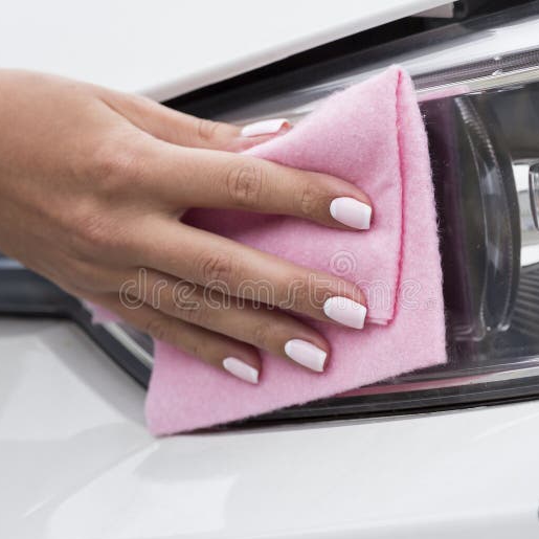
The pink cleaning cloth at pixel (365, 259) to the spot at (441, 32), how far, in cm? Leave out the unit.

8.7

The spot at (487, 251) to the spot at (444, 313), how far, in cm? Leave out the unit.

2.8

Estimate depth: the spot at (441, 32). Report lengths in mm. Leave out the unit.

414

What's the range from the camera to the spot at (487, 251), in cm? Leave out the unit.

41.1

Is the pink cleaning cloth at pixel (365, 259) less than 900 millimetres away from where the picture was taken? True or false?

True.

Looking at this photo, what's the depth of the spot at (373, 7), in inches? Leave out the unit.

16.1

